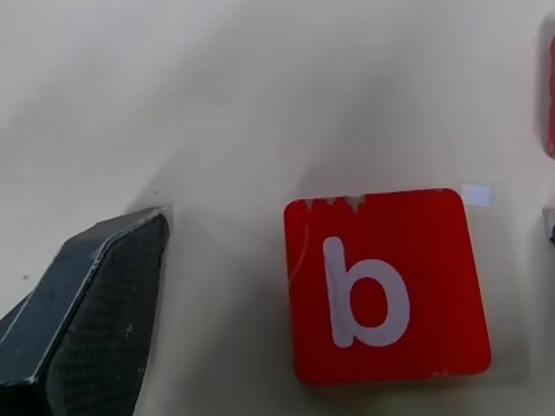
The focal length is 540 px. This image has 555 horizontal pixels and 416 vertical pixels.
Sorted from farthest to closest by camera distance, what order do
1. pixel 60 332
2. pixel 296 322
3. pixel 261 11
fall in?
pixel 261 11
pixel 296 322
pixel 60 332

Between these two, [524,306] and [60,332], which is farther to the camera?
[524,306]

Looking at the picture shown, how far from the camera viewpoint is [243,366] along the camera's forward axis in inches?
3.70

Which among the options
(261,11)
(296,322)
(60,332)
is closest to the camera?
(60,332)

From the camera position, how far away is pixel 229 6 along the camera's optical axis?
12.4cm

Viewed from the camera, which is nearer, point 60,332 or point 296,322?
point 60,332

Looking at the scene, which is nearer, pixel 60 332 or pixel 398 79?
pixel 60 332

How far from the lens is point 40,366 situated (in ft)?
0.19

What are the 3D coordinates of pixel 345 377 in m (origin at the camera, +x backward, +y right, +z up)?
(-0.086, 0.011, -0.027)

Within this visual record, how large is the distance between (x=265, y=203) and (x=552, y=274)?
0.06 meters

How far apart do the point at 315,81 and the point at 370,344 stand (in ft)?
0.19

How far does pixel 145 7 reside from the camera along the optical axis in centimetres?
12.5

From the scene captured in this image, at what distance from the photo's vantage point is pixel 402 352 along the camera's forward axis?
8.7cm

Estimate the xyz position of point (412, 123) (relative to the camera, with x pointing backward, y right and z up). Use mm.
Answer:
(-111, 28, 18)

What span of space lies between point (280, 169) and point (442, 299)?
40 mm

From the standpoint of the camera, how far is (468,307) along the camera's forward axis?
9.0 cm

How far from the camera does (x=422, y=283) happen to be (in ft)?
0.30

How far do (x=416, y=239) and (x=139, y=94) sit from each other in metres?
0.07

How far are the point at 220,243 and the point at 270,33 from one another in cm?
5.1

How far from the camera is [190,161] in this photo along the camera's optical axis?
11.0 centimetres

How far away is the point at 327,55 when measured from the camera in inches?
4.68

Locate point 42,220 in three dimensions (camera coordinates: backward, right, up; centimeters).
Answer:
(-10.7, -4.7, -0.2)

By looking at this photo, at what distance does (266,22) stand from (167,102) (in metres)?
0.03
